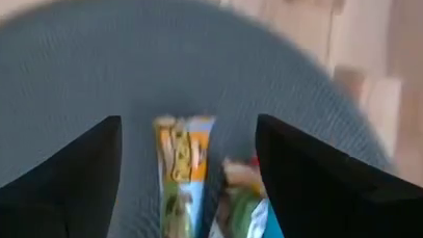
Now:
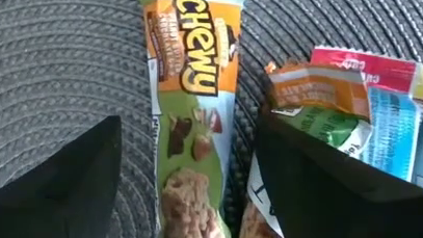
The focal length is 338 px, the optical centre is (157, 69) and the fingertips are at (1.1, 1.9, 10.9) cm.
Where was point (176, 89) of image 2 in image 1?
[169, 179]
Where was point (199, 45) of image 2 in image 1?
[181, 156]
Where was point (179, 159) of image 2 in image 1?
[170, 217]
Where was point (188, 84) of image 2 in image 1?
[175, 177]
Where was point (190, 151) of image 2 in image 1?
[175, 212]
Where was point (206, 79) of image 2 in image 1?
[184, 175]
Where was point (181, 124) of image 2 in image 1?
[172, 197]
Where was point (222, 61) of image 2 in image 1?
[194, 165]
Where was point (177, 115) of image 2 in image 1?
[170, 193]
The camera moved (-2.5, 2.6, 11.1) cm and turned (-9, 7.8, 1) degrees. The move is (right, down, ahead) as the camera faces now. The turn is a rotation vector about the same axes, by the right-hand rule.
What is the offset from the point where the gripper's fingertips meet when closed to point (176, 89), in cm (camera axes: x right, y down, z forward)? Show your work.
Match in image 1: (169, 179)
Lens distortion: small
Corrected for the turn = (169, 179) rotated by (9, -7.8, -1) degrees = (125, 123)
Parallax in x = 125 - 176 = -51 px
Pixels from centre = 125 - 157 = -32 px
Depth = (focal length * move right - pixels from centre * move ahead) / parallax = (338 * (-2.5) - (-32) * 11.1) / (-51) = (-845 - (-355.2)) / (-51) = -489.8 / (-51) = 9.6 cm
Right of the camera = (x - centre x) * depth / focal length = (176 - 157) * 9.6 / 338 = 0.5 cm
Down from the camera = (y - centre y) * depth / focal length = (89 - 69) * 9.6 / 338 = 0.6 cm
From the fingertips = (right, down, depth) - fingertips = (0.5, 0.6, 9.6) - (1.1, 1.9, 10.9) = (-0.6, -1.3, -1.3) cm
Would the fingertips close on that exact spot? maybe
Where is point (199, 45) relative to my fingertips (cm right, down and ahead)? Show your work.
Match in image 1: (181, 156)
Lens distortion: small
Corrected for the turn = (181, 156) rotated by (9, -7.8, -1) degrees = (136, 101)
Parallax in x = 136 - 199 = -63 px
Pixels from centre = 136 - 157 = -21 px
Depth = (focal length * move right - pixels from centre * move ahead) / parallax = (338 * (-2.5) - (-21) * 11.1) / (-63) = (-845 - (-233.1)) / (-63) = -611.9 / (-63) = 9.7 cm
Right of the camera = (x - centre x) * depth / focal length = (199 - 157) * 9.7 / 338 = 1.2 cm
Down from the camera = (y - centre y) * depth / focal length = (45 - 69) * 9.7 / 338 = -0.7 cm
From the fingertips = (right, down, depth) - fingertips = (1.2, -0.7, 9.7) - (1.1, 1.9, 10.9) = (0.1, -2.6, -1.2) cm
Would the fingertips close on that exact spot? no
